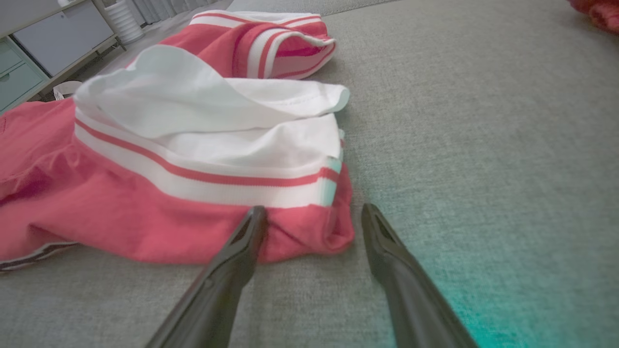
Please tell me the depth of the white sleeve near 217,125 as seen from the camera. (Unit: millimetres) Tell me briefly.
It's 119 mm away.
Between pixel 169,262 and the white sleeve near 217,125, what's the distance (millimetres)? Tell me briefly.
They're about 68 mm apart.
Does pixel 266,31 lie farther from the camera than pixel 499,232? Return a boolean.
true
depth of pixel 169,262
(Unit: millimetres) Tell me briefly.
The camera is 102 mm from pixel 169,262.
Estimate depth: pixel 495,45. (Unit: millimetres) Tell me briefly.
151 mm.
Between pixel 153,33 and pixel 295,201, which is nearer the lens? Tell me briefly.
Pixel 295,201 is closer to the camera.
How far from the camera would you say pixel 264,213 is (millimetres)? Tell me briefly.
I'd say 102 mm.
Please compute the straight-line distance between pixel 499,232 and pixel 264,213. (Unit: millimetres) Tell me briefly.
Somewhere around 90 mm.
